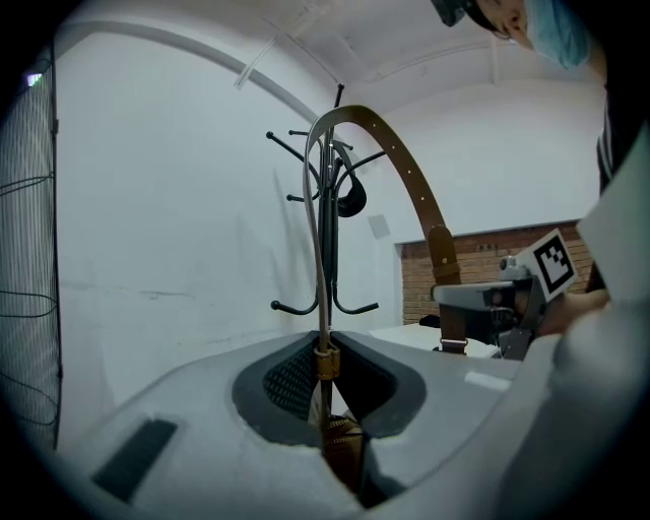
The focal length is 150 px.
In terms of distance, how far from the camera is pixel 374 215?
1245 mm

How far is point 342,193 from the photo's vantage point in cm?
102.7

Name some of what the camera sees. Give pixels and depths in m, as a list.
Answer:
- strap (412, 179): 0.201 m

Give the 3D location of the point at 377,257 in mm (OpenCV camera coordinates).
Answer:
(460, -13, 1325)

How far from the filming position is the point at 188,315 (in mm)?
344

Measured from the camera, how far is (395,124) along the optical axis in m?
1.331

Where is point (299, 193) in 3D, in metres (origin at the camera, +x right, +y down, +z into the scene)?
(-0.129, -0.320, 0.709)

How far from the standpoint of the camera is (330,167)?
1.376ft

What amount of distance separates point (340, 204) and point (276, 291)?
0.411m

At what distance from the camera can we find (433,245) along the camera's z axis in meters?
0.195

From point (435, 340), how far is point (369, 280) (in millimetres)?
630

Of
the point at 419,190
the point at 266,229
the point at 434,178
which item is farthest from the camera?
the point at 434,178

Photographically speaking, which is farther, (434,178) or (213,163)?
(434,178)

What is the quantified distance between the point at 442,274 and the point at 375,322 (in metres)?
1.167

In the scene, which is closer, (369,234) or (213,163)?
(213,163)

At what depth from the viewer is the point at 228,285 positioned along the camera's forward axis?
0.446 metres

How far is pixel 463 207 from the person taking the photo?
0.953m

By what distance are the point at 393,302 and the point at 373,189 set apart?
106.3cm
